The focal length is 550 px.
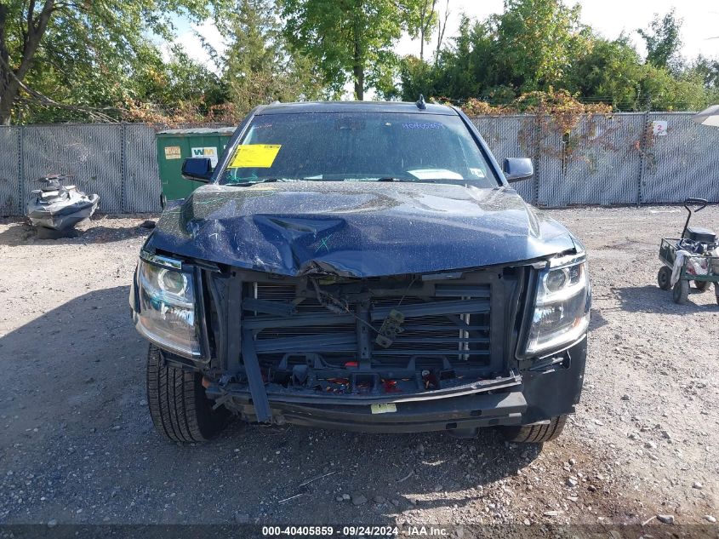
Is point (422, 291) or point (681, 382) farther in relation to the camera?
point (681, 382)

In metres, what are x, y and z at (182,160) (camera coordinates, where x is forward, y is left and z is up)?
(10.70, 3.45, 2.13)

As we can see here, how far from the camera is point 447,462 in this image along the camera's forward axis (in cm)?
308

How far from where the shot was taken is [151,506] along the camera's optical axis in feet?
9.00

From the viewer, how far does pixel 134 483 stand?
293 cm

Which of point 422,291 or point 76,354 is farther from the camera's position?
point 76,354

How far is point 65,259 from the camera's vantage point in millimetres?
9016

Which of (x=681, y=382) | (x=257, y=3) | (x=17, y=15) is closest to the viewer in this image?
(x=681, y=382)

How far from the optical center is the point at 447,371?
251 centimetres

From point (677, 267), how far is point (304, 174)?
4.61 meters

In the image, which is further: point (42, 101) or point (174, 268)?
point (42, 101)

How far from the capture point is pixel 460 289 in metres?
2.49

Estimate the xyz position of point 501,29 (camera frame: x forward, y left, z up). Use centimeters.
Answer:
(2222, -576, 973)

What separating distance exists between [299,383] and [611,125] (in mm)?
13924

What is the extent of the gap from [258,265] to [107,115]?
56.0 feet

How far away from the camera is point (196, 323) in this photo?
8.06ft

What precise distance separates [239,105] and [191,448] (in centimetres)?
1598

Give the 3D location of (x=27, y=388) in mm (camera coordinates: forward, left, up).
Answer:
(4105, 2487, -893)

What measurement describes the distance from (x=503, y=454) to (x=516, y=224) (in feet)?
4.67

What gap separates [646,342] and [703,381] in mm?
821

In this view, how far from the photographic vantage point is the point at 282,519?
2.62m

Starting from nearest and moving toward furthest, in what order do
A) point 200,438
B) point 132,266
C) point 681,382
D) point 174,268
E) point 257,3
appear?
1. point 174,268
2. point 200,438
3. point 681,382
4. point 132,266
5. point 257,3

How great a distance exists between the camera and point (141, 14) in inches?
597
